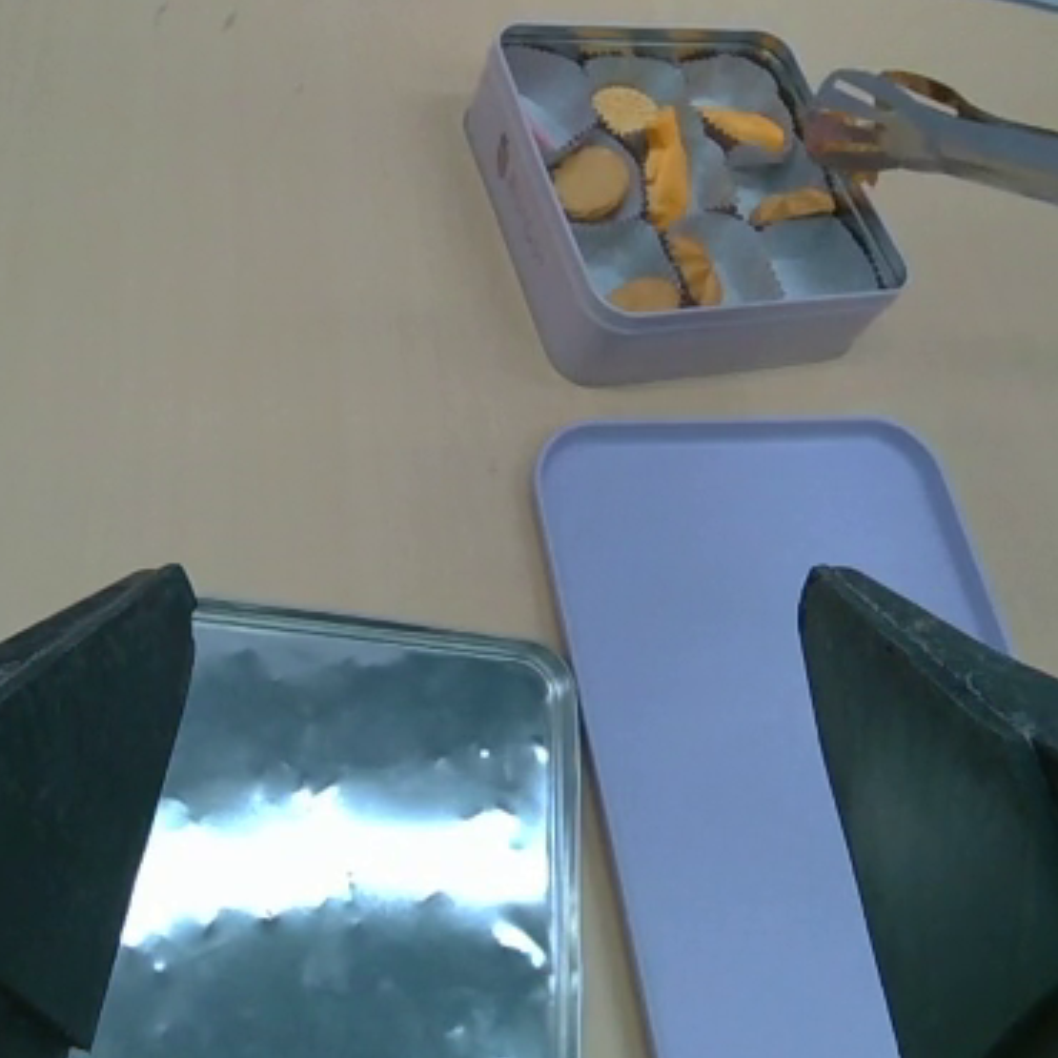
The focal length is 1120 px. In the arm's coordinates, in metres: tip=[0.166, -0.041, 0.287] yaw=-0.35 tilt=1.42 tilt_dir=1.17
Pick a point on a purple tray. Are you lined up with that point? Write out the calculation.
Purple tray: at (687, 533)
Where the gripper would land, going straight down: (278, 909)
Gap right in the picture ≈ 0.165 m
Gap up in the picture ≈ 0.169 m
Picture right, in the arm's axes = (cos(yaw), sin(yaw)) = (cos(-0.35), sin(-0.35)) = (0.939, -0.343)
Picture up, in the arm's axes = (-sin(yaw), cos(yaw)) = (0.343, 0.939)
Move = gap right * picture right + gap up * picture up = 0.165 * (0.939, -0.343) + 0.169 * (0.343, 0.939) = (0.213, 0.102) m
New position = tip + move = (0.166, -0.041) + (0.213, 0.102) = (0.379, 0.061) m
Distance to move = sqrt(0.213^2 + 0.102^2) = 0.236 m
Lined up (within 0.02 m)? 0.236 >= 0.02, so no
